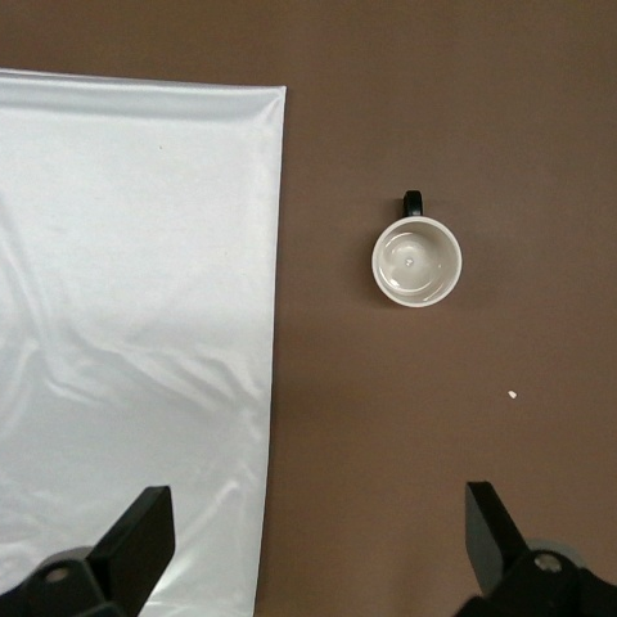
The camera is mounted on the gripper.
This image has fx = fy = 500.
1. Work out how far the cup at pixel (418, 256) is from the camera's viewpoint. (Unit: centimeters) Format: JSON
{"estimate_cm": 59.7}
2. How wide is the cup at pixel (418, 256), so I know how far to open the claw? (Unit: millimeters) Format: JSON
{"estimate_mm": 98}
